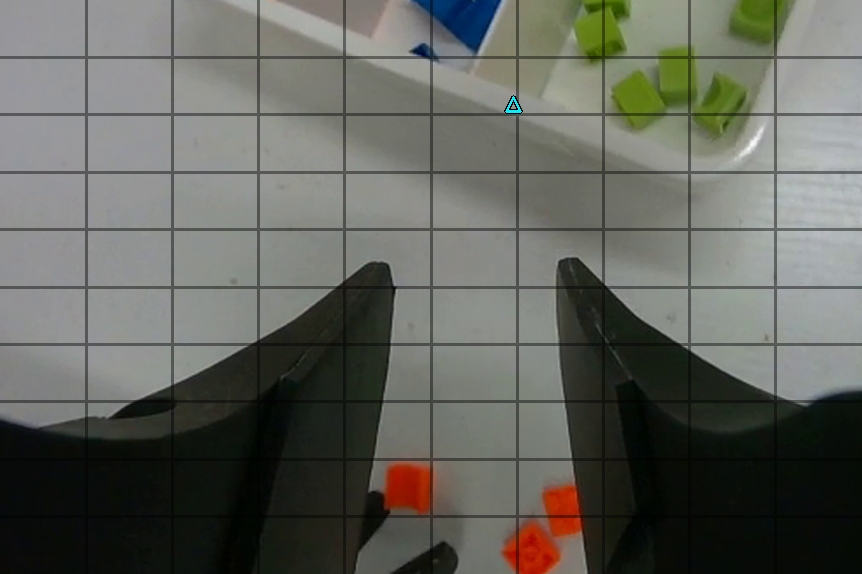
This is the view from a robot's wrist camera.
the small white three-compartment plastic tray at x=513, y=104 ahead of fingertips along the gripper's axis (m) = 0.052
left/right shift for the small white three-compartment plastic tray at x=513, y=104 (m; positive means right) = 0.010
